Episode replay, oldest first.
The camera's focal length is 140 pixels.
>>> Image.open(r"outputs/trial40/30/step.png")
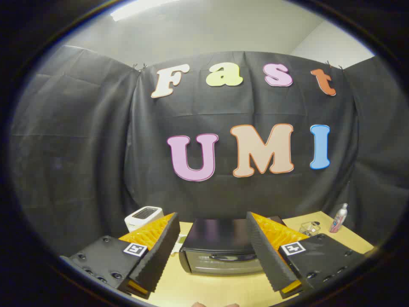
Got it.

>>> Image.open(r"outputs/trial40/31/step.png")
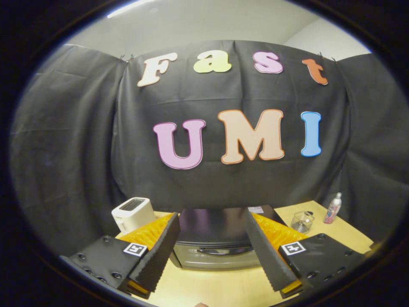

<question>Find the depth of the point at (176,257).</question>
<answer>27.8cm</answer>
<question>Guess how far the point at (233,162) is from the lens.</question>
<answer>71.6cm</answer>
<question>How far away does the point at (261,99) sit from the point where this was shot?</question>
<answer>67.3cm</answer>
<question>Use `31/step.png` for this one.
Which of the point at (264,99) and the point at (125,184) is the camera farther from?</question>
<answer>The point at (125,184)</answer>
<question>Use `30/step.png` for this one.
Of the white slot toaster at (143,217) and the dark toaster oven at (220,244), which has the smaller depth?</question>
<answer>The dark toaster oven</answer>
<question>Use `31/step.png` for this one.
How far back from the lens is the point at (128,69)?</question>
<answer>74.9cm</answer>
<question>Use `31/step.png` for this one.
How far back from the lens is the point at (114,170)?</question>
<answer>78.7cm</answer>
